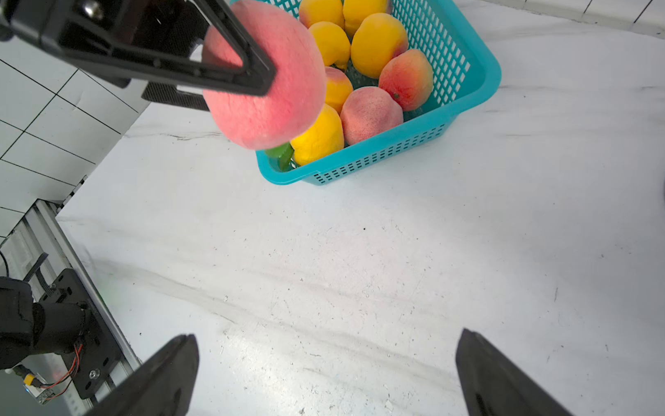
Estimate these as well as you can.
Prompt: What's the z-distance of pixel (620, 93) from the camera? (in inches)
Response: About 13.0 inches

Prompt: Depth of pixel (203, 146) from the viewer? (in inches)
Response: About 18.8 inches

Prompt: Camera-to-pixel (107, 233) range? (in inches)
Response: About 18.6 inches

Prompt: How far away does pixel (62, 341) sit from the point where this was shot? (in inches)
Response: About 15.1 inches

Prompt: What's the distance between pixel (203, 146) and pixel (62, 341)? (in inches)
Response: About 12.9 inches

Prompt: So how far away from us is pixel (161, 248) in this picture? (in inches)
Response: About 17.0 inches

